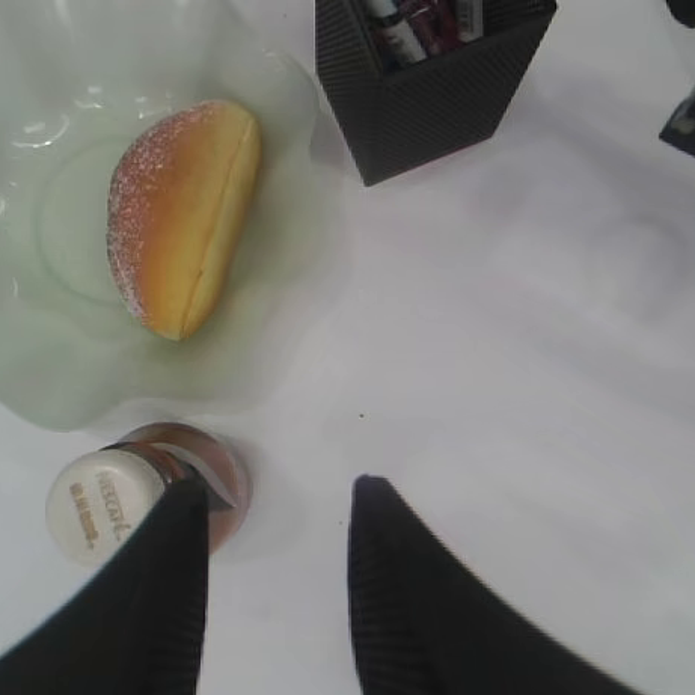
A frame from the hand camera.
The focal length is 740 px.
If the gripper traveled in a straight line from the camera to each object, which trip would be shorter, the bottle at (103, 496) or the bread at (183, 181)?
Options: the bottle | the bread
the bottle
In a NumPy image array indexed as img[row, col] with row 0 at the top, is the row index of the bread at (183, 181) smaller than that of the bottle at (103, 496)?
Options: yes | no
yes
If a robot cleared objects in order of distance from the camera, nearest first, would the bread at (183, 181) be cleared before the bottle at (103, 496)?
Options: yes | no
no
If this photo were placed immediately to the left of another photo, would the bottle at (103, 496) be closer to the join than to this photo's outer edge?
Options: yes | no
no
